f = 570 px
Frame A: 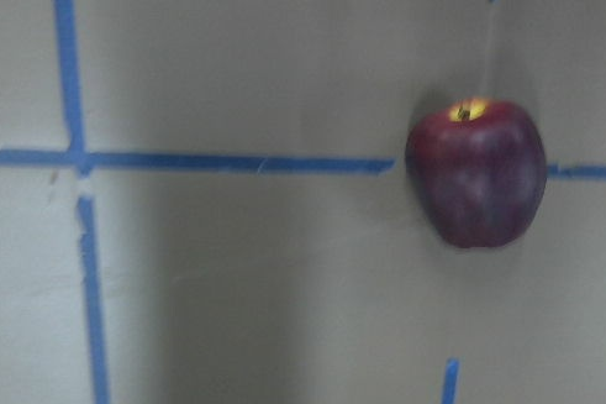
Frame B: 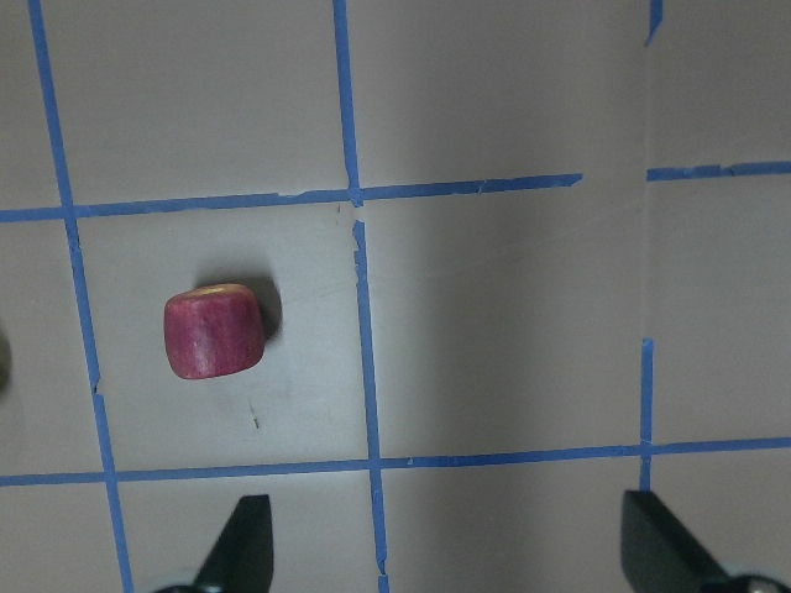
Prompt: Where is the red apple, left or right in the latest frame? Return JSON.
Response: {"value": "left"}

